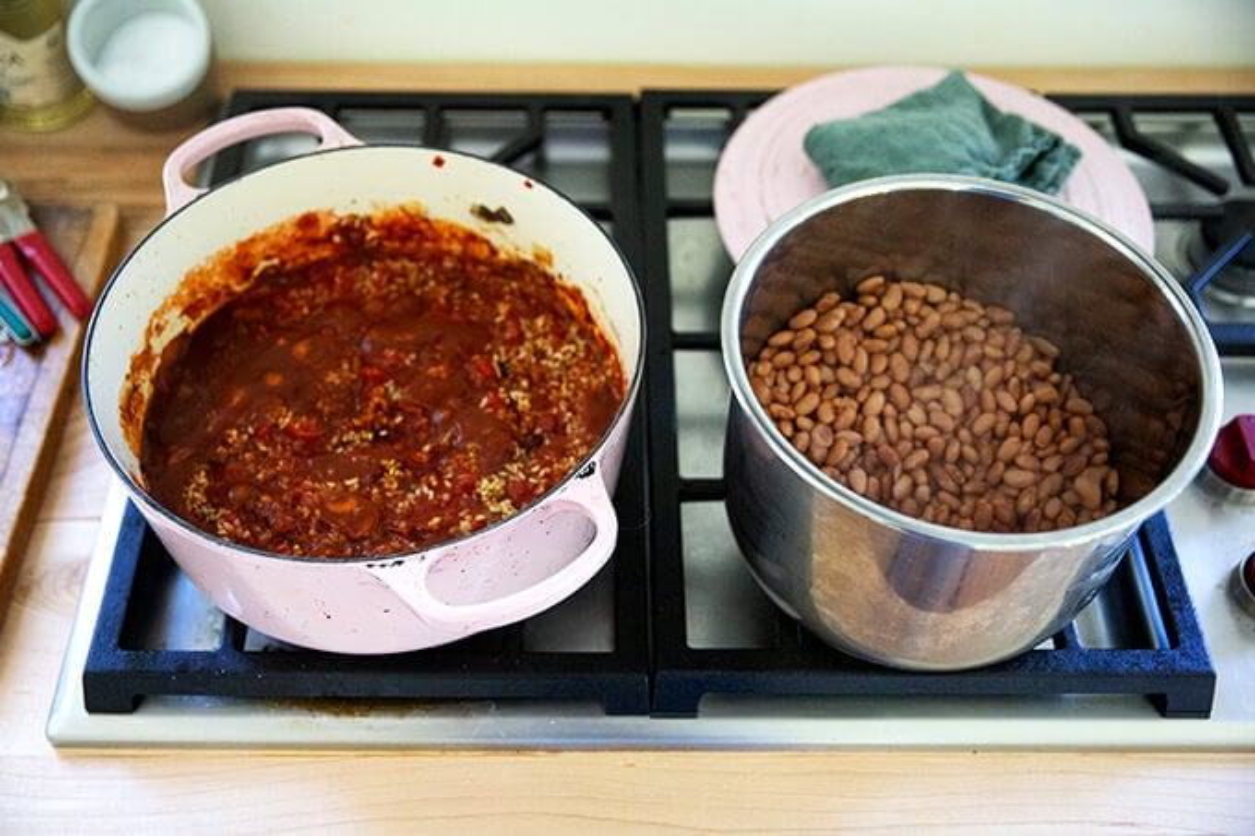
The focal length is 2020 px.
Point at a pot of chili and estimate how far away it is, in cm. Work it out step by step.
Position in the image: (371, 390)
Edge pixels: (106, 285), (615, 484)
Apparent span = sqrt((615 - 106)^2 + (484 - 285)^2) = 547 px
True span ≈ 27.1 cm
Distance from the camera = focal length * true span / apparent span = 2020 * 27.1 / 547 = 100.1 cm
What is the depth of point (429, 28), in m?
1.21
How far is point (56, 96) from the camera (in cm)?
116.5
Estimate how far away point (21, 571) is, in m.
1.00
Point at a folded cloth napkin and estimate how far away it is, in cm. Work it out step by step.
Position in the image: (940, 143)
Edge pixels: (807, 135), (1080, 154)
Apparent span = sqrt((1080 - 807)^2 + (154 - 135)^2) = 274 px
True span ≈ 14.7 cm
Distance from the camera = focal length * true span / apparent span = 2020 * 14.7 / 274 = 108.4 cm
